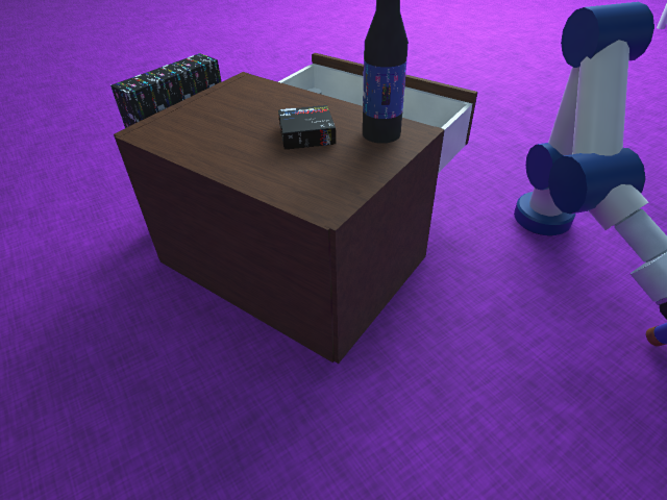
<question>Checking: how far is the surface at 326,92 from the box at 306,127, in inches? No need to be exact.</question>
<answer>Approximately 16 in</answer>
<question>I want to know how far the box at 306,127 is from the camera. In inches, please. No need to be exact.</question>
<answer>Approximately 28 in</answer>
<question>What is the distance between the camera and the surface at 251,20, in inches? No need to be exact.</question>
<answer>Approximately 81 in</answer>
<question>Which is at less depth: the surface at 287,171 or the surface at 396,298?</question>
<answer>The surface at 287,171</answer>
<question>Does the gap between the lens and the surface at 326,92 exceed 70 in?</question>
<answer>No</answer>
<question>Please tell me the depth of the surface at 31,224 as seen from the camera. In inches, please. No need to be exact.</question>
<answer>Approximately 41 in</answer>
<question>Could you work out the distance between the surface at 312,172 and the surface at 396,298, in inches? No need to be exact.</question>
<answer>Approximately 12 in</answer>
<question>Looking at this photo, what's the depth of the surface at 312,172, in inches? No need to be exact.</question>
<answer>Approximately 26 in</answer>
